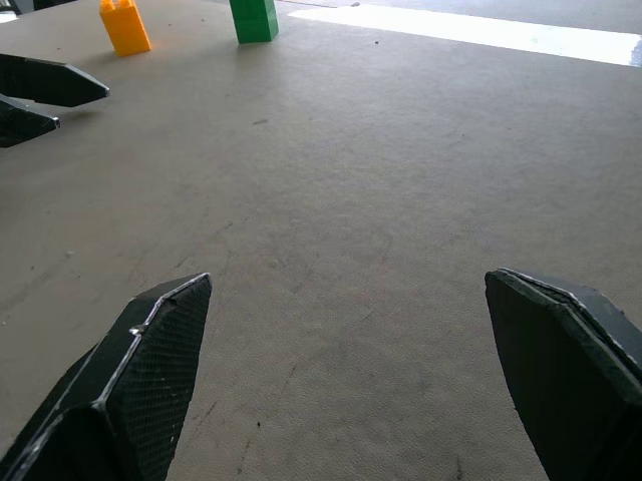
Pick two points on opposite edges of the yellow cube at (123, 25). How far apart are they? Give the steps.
Physical size ~ 3.4 cm
Edge pixels: (106, 32), (141, 19)
Size in pixels = sqrt((141 - 106)**2 + (32 - 19)**2) = 37 px
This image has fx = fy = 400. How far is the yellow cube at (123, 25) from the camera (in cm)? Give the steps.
Depth = focal length * physical size / size in pixels = 400 * 3.4 / 37 = 36.8 cm
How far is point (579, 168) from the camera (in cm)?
17.6
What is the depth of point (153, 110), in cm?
27.5
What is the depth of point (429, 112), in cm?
22.7
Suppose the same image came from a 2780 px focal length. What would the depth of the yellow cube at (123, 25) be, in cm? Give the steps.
Depth = focal length * physical size / size in pixels = 2780 * 3.4 / 37 = 255.5 cm
